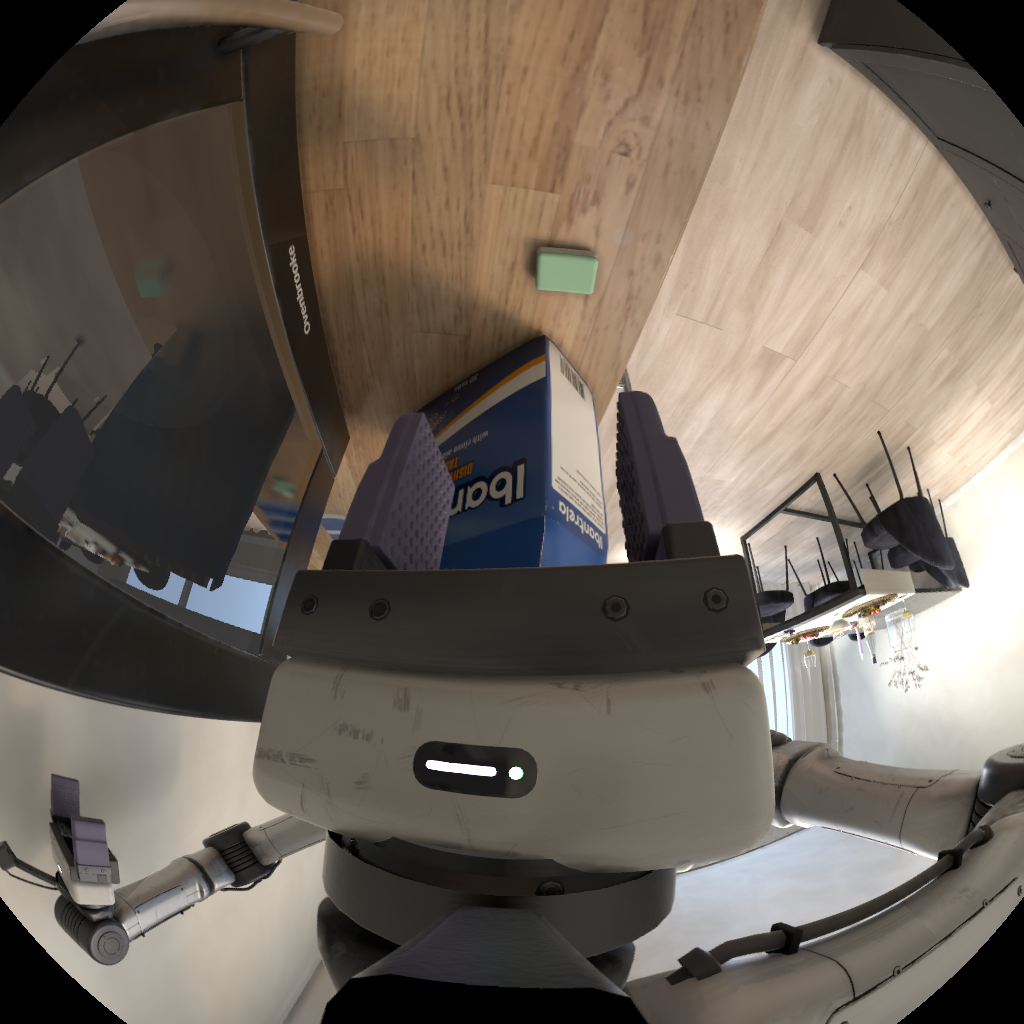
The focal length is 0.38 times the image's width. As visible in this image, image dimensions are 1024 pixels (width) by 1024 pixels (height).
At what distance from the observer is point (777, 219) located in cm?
71.2

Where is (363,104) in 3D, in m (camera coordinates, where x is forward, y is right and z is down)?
(0.110, -0.079, -0.216)

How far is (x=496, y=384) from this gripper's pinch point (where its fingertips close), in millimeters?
141

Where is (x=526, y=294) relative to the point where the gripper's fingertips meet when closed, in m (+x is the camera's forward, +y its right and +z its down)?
(0.096, 0.005, -0.119)

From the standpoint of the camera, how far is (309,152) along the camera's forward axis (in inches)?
5.12

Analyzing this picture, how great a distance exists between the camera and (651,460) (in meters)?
0.089

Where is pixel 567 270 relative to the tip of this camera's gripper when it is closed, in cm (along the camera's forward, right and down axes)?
(6.5, 2.8, -11.9)

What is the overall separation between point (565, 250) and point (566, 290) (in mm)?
26

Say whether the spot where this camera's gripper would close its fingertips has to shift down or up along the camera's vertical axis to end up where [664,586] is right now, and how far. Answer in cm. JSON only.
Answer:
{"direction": "down", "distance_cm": 3.6}

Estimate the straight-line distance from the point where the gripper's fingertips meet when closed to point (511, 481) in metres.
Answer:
0.070

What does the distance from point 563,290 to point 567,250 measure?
26 mm

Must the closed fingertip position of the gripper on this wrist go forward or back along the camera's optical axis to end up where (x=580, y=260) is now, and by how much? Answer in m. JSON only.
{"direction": "forward", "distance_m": 0.059}

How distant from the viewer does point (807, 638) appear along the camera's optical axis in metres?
1.862

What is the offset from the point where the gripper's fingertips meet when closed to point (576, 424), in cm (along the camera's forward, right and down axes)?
(10.8, 3.6, -3.2)

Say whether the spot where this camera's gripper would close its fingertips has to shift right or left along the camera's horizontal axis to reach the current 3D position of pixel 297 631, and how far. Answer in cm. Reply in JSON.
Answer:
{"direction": "left", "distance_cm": 4.9}

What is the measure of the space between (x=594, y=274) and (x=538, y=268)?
0.033m

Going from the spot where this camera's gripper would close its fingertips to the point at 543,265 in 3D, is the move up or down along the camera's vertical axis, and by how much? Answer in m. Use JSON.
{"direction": "up", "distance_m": 0.120}

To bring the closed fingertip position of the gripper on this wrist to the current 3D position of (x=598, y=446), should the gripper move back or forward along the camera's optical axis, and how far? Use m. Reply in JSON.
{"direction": "forward", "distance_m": 0.132}

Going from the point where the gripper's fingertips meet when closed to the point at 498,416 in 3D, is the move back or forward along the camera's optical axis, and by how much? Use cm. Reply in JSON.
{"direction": "forward", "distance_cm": 10.4}

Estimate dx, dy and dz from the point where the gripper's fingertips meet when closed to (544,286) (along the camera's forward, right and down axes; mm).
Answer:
(76, 15, -113)
